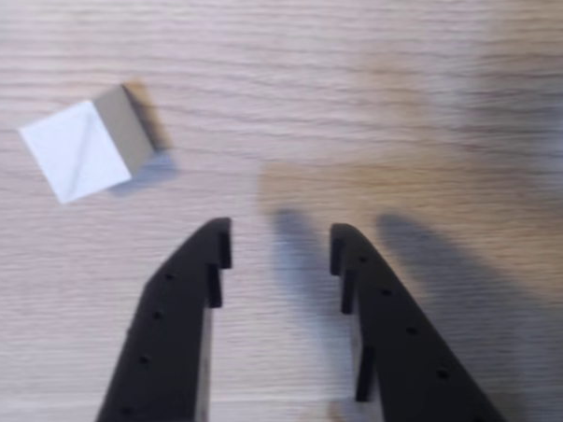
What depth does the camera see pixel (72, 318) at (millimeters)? 206 millimeters
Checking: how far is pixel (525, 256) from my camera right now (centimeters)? 17.9 centimeters
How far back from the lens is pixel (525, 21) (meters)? 0.134 meters
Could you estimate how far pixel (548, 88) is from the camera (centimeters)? 14.5 centimeters
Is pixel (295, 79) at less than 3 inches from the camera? no
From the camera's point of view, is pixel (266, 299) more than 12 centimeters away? yes
